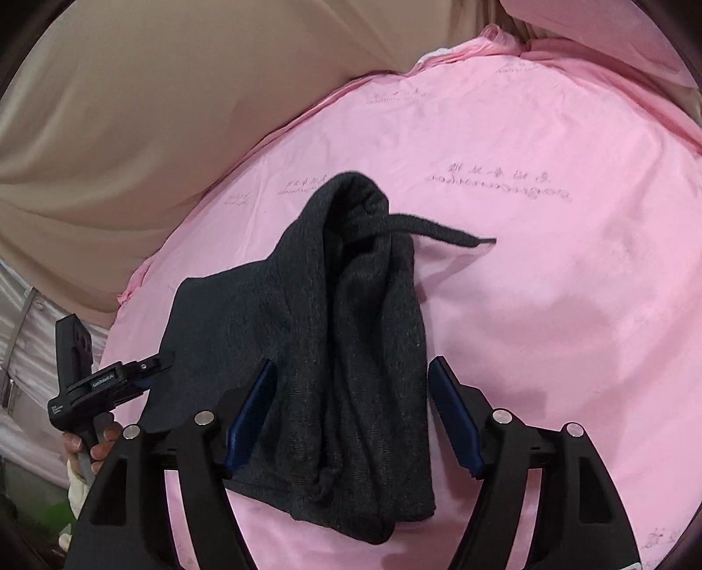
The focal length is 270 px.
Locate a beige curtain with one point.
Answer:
(132, 110)

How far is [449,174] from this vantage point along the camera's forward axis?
18.9 centimetres

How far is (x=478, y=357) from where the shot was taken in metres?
0.12

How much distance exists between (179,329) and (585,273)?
1.144 ft

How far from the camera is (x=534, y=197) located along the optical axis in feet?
0.45

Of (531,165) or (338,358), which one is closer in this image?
(338,358)

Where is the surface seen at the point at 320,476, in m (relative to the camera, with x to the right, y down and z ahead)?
(-0.014, 0.078, 0.097)

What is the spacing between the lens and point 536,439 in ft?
0.20

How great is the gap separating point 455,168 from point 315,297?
6.15 inches

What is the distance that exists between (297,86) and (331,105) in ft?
0.25

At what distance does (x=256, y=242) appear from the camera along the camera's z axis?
0.31 meters

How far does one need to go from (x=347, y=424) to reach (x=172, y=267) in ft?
2.02

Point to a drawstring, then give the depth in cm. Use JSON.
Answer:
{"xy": [439, 230], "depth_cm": 14.0}

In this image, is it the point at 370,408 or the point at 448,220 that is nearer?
the point at 370,408

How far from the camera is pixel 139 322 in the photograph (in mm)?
526

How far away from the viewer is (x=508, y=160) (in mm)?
164

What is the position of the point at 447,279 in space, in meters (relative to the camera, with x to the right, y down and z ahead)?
(0.052, -0.009, 0.146)

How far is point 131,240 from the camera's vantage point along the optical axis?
56.9 cm

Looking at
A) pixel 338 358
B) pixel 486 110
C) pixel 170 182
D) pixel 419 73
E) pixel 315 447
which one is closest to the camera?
pixel 315 447
